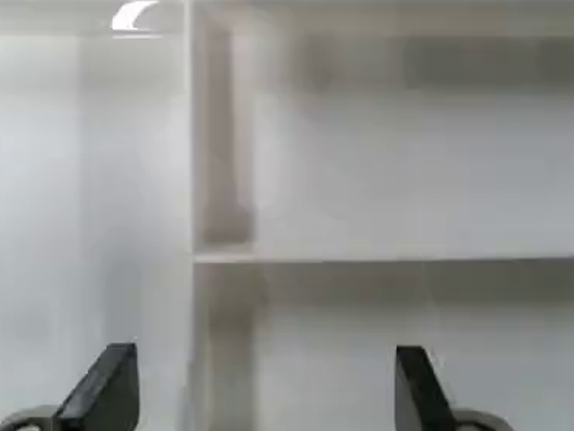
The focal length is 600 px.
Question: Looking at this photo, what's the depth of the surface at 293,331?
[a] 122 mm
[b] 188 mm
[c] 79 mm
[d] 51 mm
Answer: b

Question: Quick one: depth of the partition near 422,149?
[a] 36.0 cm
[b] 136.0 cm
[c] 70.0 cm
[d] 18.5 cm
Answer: d

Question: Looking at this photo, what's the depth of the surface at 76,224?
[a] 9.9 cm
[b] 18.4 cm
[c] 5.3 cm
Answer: b

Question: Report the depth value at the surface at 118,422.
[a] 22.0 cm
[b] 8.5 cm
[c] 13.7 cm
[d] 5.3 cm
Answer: c

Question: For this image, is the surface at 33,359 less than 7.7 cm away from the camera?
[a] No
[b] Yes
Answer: a

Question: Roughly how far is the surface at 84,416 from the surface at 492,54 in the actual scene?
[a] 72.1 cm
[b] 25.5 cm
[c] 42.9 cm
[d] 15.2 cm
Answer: d

